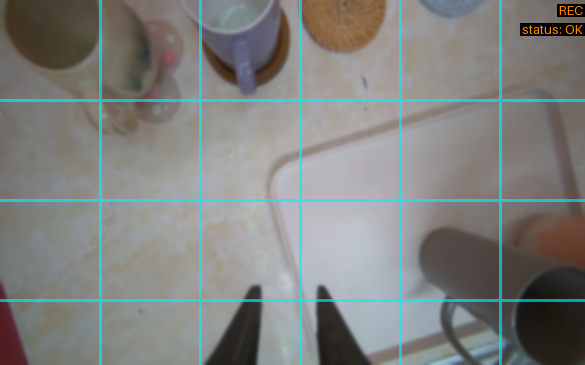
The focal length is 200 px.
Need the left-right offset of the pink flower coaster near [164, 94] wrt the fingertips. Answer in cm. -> Left: 15.5 cm.
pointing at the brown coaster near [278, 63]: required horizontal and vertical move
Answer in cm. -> Left: 0.8 cm, up: 9.4 cm.
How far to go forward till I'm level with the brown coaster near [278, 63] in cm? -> 22.7 cm.
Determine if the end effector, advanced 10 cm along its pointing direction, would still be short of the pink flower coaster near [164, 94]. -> Yes.
